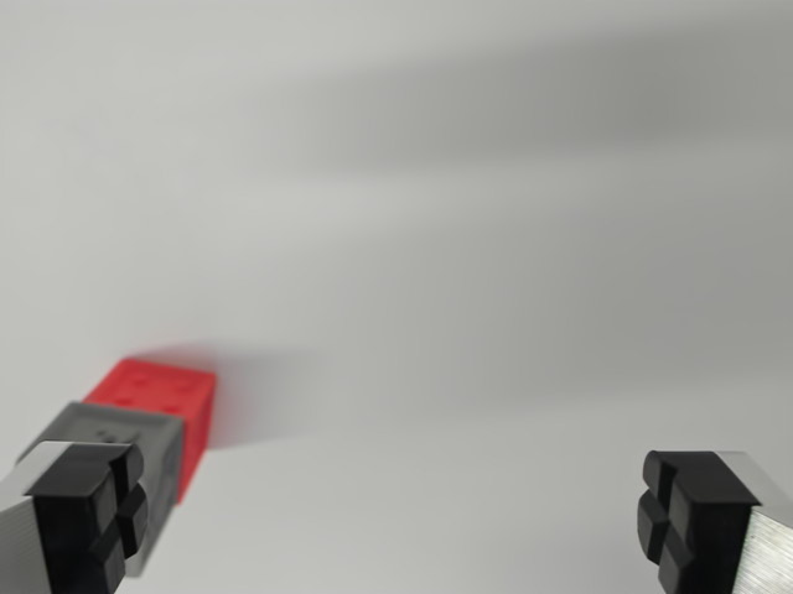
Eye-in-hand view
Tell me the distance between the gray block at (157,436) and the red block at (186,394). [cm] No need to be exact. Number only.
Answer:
5
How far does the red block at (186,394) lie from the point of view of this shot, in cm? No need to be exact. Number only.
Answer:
34
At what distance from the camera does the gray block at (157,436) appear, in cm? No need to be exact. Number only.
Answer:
30
